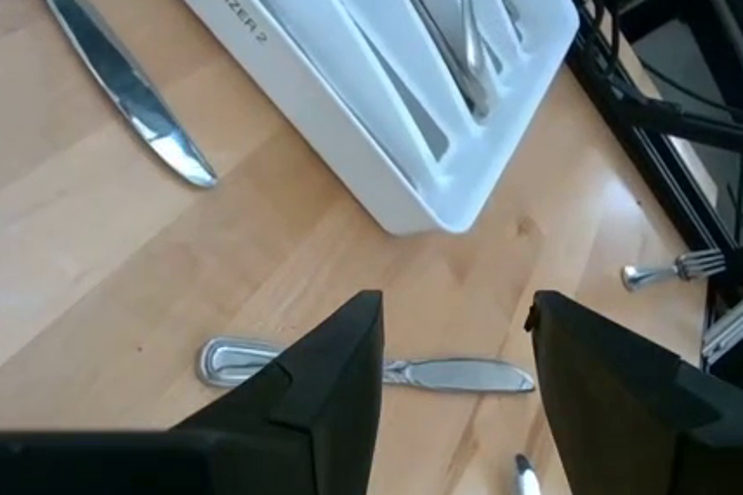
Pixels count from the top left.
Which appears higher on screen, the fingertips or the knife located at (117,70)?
the knife located at (117,70)
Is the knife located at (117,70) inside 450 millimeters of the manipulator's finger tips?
yes
